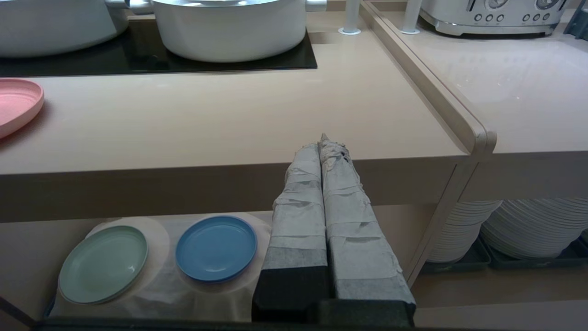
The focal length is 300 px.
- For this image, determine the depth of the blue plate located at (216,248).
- 28.8 in.
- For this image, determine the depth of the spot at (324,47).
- 25.4 in.
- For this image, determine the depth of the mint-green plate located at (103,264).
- 27.7 in.
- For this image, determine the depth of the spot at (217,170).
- 14.2 in.
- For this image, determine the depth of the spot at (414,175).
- 15.4 in.
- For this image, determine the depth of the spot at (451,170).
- 15.3 in.
